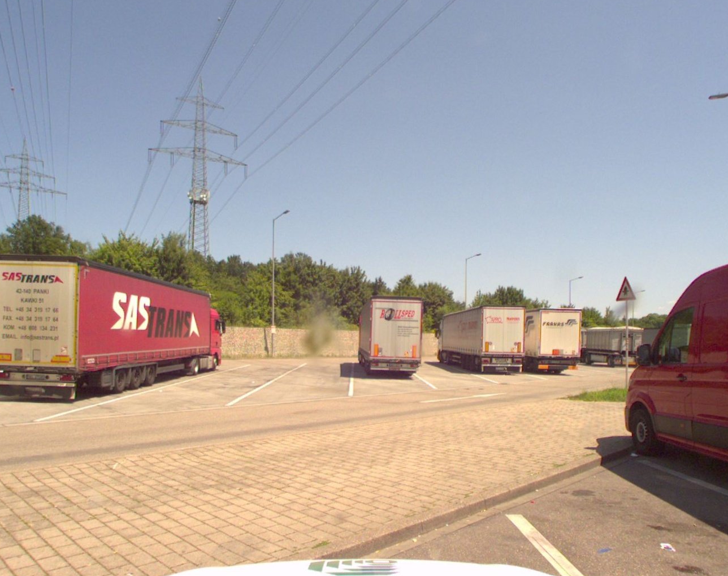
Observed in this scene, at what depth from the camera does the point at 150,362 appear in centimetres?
1998

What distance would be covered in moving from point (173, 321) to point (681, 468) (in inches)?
776

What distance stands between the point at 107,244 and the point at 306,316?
63.6ft

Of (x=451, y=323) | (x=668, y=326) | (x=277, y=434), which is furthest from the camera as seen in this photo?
(x=451, y=323)

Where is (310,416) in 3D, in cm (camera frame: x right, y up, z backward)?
(-127, -293, -1233)

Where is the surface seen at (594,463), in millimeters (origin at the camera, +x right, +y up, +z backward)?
(3059, -2325, -7220)

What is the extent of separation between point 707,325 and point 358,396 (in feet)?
42.3

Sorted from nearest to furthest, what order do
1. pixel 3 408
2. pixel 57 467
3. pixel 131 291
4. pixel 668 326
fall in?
pixel 57 467 < pixel 668 326 < pixel 3 408 < pixel 131 291

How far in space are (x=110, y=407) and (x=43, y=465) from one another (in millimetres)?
8533

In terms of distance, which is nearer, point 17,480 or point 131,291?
point 17,480

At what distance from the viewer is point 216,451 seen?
7268 mm

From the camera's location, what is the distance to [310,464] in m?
6.53

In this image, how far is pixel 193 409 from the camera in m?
14.4

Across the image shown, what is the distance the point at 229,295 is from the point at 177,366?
27.9 metres

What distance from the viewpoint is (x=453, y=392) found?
20092 millimetres

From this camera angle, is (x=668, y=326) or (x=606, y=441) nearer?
(x=668, y=326)

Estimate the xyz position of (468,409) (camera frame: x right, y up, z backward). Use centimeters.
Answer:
(258, -301, -1355)

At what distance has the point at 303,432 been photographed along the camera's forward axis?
8890 millimetres

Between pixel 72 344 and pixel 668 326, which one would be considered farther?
pixel 72 344

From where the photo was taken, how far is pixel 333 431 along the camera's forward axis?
8997 mm

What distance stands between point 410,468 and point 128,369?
1460 centimetres

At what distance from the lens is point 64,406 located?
14.2 meters

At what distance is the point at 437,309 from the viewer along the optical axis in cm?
7147
